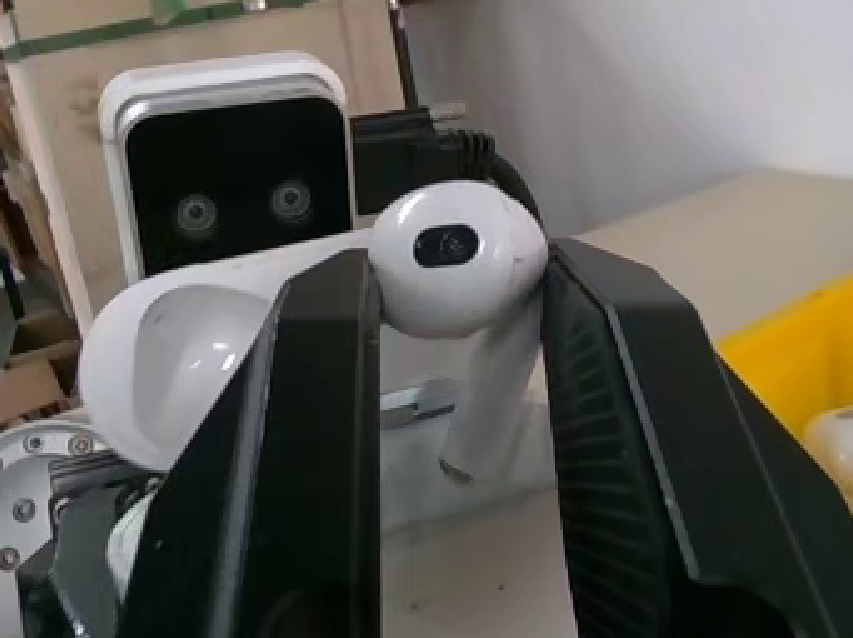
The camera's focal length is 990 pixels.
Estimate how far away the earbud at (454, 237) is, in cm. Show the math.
Actual size ≈ 1.5 cm
Endpoints: (440, 183), (479, 328)
Size in pixels = sqrt((479 - 440)^2 + (328 - 183)^2) = 150 px
Distance = focal length * actual size / size in pixels = 990 * 1.5 / 150 = 9.9 cm
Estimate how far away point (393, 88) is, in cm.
117.7
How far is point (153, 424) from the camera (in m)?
0.115
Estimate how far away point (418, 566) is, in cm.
10.3
